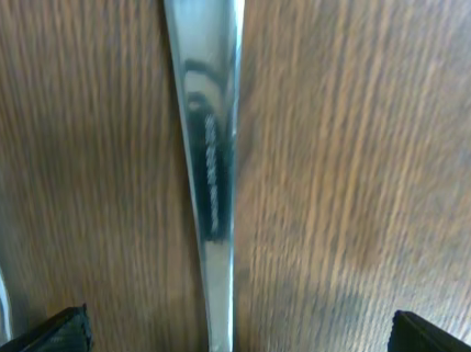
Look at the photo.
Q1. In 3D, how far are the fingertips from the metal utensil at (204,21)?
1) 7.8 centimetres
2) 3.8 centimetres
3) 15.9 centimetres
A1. 1)

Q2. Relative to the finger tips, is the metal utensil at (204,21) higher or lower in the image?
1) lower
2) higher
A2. 2)

